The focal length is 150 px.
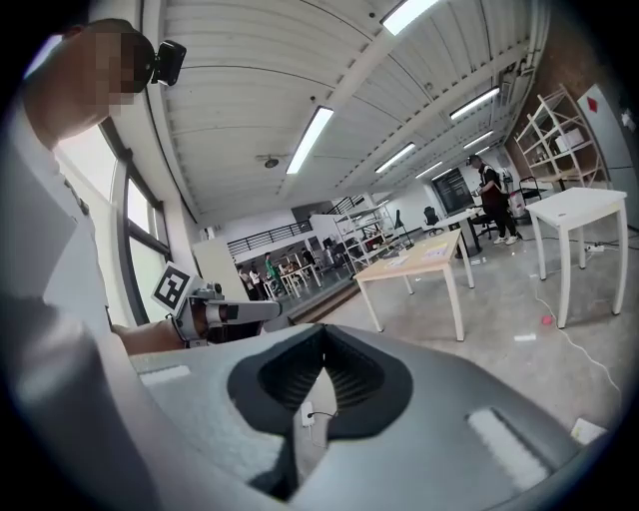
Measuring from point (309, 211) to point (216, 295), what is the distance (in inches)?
208.84

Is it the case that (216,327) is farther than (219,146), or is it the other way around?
(219,146)

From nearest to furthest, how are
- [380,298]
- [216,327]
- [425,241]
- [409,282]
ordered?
[216,327]
[425,241]
[409,282]
[380,298]

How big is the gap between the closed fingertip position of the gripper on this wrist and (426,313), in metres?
1.917

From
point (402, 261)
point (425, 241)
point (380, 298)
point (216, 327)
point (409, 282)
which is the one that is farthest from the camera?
point (380, 298)

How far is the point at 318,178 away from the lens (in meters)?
3.485

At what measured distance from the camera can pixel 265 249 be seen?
4.628 metres

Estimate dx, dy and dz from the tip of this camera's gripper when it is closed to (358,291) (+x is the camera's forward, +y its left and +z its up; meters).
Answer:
(3.221, -0.788, -0.842)

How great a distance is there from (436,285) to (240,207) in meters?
3.966

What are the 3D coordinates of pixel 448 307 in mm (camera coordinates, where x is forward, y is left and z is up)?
(1342, -1373, -613)

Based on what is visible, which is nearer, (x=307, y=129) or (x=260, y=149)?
(x=307, y=129)

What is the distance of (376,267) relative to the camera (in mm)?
1579

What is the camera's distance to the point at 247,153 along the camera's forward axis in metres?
1.809

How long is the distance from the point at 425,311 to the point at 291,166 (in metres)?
2.632

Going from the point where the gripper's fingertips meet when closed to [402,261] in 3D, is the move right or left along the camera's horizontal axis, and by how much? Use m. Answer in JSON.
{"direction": "right", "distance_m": 0.730}

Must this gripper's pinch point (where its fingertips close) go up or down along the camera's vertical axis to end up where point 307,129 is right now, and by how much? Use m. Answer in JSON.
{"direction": "up", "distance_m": 1.471}

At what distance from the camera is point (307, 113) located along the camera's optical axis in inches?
61.12

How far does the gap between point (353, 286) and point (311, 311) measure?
119.7 centimetres

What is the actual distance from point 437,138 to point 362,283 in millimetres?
4882

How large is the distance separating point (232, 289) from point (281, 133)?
2.158 m

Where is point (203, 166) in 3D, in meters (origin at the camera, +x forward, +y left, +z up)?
(1.592, 1.677, 1.196)

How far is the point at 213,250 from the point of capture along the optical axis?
159.2 centimetres

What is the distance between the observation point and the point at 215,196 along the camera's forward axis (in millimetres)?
2323

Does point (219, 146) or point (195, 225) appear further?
point (195, 225)

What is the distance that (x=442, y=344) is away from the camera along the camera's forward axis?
964 mm

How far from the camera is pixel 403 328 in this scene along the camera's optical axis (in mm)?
1440

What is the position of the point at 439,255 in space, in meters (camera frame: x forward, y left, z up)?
(0.962, -0.851, -0.018)
